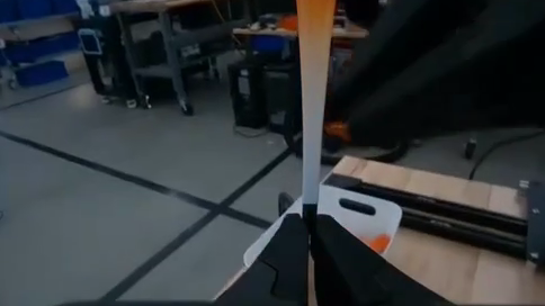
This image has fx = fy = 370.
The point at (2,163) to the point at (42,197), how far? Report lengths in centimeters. 82.3 cm
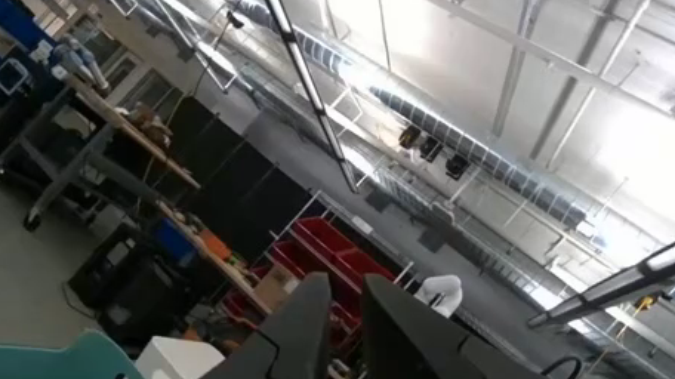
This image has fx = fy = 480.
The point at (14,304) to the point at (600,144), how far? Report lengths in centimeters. 350.5 cm
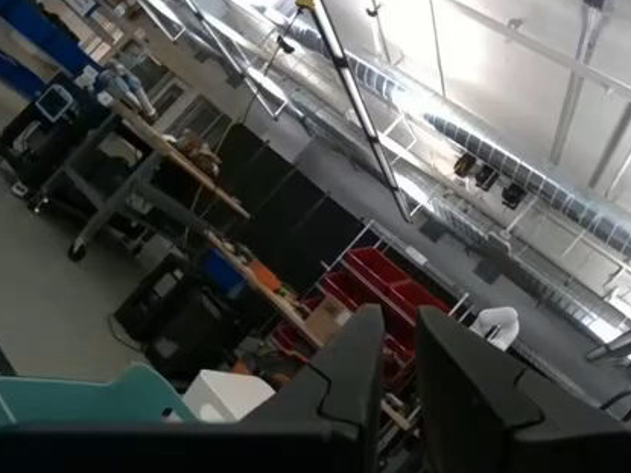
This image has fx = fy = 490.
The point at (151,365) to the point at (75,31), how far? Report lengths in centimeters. 315.5 cm
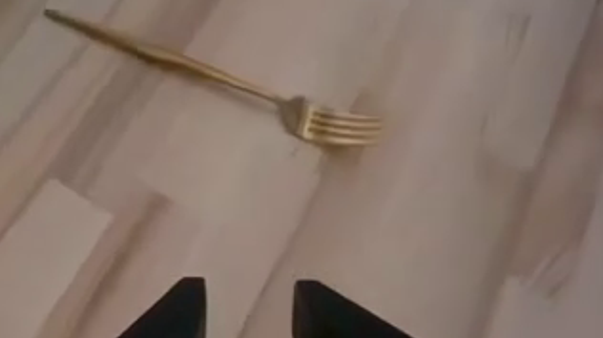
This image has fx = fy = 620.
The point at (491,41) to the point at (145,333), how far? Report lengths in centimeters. 45.7 cm
